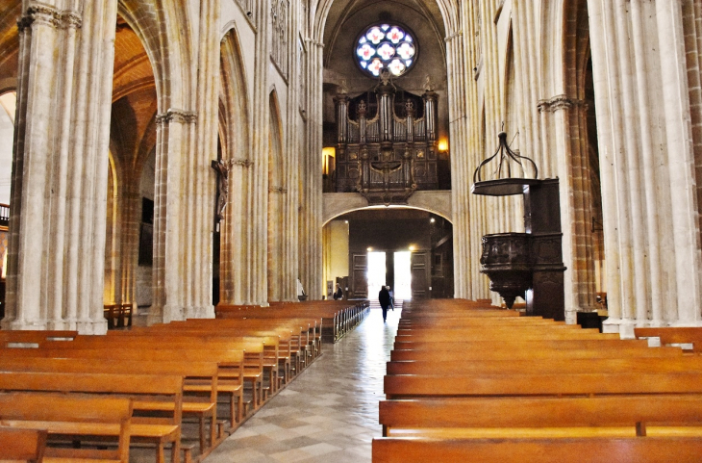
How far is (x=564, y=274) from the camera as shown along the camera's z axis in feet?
30.7

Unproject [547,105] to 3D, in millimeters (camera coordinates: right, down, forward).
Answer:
(3575, -2290, 10062)

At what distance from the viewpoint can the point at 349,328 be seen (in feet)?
51.8

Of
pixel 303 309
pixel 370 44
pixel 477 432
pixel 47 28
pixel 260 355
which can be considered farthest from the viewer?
pixel 370 44

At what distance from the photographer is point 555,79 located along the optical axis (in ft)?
33.0

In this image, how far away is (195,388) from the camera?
4395 millimetres

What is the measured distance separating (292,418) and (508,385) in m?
2.95

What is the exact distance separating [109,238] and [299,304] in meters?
9.27

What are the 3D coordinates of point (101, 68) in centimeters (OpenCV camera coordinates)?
(-378, -246, 839)

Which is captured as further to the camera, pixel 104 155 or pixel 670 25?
pixel 104 155

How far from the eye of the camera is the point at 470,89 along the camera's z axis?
20.7 m

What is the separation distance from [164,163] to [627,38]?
8.90 meters

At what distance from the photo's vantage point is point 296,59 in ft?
73.9

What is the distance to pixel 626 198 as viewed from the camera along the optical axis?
636cm

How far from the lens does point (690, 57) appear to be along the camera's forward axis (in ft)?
19.8

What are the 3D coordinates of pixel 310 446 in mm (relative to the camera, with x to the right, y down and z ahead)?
(-315, 1654, 4270)

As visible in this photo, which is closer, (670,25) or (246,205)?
(670,25)

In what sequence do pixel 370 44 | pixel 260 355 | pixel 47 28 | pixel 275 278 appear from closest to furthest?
pixel 260 355 < pixel 47 28 < pixel 275 278 < pixel 370 44

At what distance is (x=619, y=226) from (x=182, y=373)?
16.9 ft

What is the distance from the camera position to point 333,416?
529cm

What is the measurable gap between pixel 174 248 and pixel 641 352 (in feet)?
31.4

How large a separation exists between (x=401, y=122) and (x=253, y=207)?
42.0 ft

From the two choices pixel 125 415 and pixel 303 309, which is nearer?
pixel 125 415
